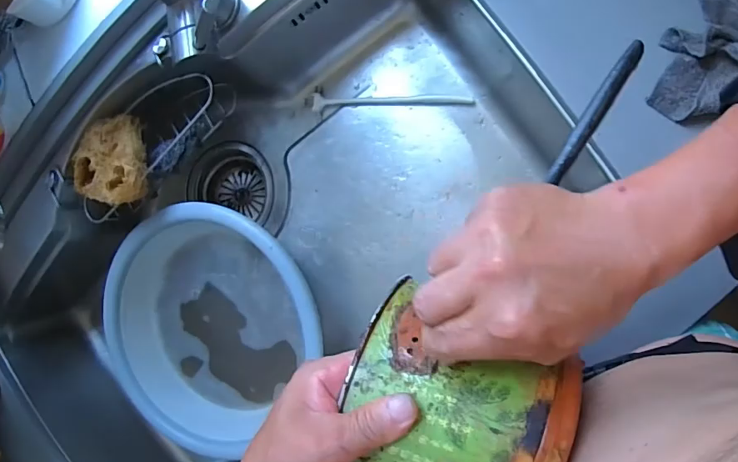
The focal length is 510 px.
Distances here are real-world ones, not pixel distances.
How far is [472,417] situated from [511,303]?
9.8 cm

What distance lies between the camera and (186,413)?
0.67 metres

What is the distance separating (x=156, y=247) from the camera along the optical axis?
2.232 ft

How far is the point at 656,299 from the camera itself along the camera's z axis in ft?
1.29

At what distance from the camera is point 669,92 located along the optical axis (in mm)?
393

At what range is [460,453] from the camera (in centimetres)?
27.7

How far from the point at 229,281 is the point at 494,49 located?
18.06 inches

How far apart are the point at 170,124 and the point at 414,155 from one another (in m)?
0.33

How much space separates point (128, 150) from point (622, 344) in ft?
1.78

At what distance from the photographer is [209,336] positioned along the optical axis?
703mm

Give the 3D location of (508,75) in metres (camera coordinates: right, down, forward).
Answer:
(0.168, -0.195, 0.605)

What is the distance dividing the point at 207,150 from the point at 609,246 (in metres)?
0.60

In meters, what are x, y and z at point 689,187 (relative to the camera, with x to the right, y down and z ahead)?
(0.157, -0.022, 0.217)

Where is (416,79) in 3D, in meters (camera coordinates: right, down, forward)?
(0.058, -0.200, 0.657)

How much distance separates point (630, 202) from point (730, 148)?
0.06 metres

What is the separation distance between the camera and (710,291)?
1.278 feet

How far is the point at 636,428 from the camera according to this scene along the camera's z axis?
0.26m

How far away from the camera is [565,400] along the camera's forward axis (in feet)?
0.91
